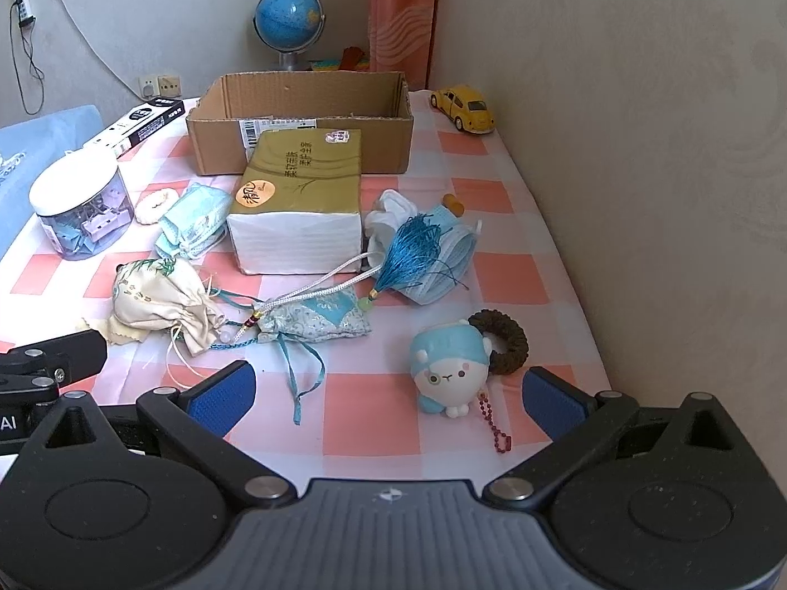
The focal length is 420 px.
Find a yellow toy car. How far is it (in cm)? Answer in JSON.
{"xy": [463, 106], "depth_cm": 49.7}
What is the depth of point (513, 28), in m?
0.440
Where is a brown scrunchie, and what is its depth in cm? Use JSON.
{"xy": [502, 341], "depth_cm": 27.6}
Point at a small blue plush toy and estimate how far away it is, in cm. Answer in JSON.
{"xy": [449, 368], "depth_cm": 21.8}
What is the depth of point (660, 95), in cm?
21.0
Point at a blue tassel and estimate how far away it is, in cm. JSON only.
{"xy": [413, 251], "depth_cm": 28.4}
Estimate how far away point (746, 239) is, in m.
0.152
